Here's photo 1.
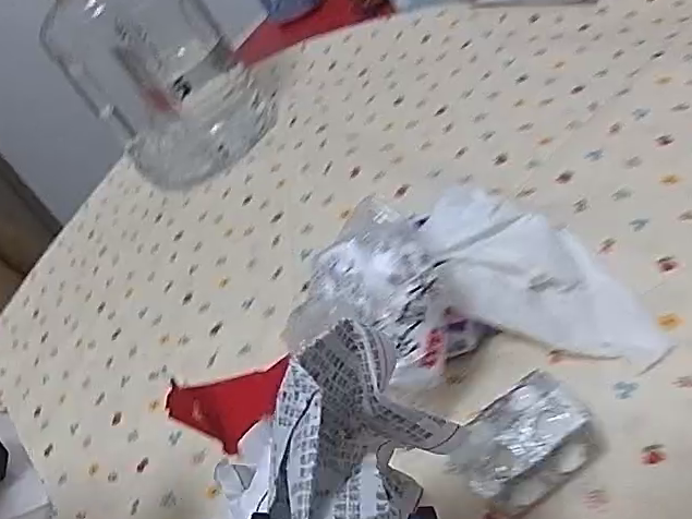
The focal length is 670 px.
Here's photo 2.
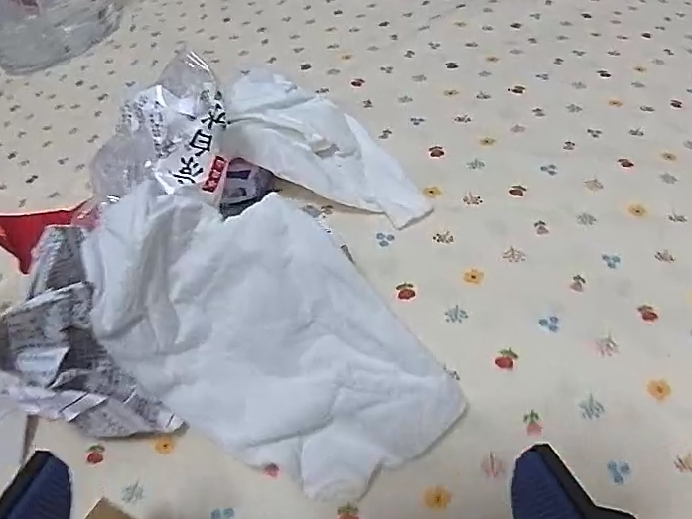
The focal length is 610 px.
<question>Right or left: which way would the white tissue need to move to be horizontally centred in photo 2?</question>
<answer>Right</answer>
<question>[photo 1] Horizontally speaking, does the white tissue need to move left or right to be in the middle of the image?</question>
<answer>Left</answer>
